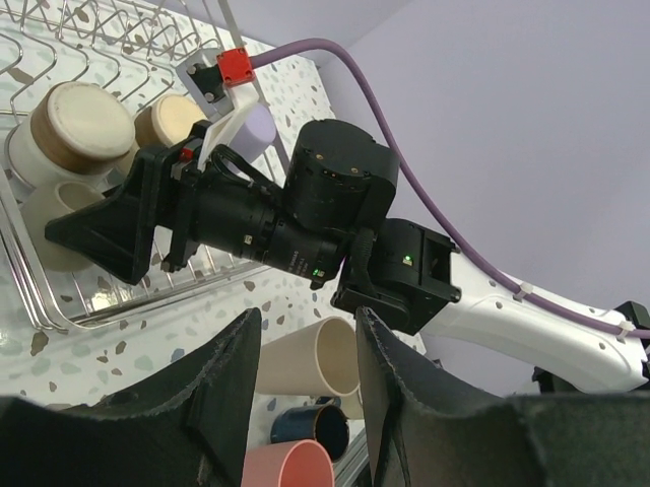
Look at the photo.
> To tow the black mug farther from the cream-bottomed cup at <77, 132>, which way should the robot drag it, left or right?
Right
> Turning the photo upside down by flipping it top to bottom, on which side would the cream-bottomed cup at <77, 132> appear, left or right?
Left
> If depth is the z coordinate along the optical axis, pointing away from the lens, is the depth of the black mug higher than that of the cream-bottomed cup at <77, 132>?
Yes
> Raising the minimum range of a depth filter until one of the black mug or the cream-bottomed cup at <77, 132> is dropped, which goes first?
The cream-bottomed cup
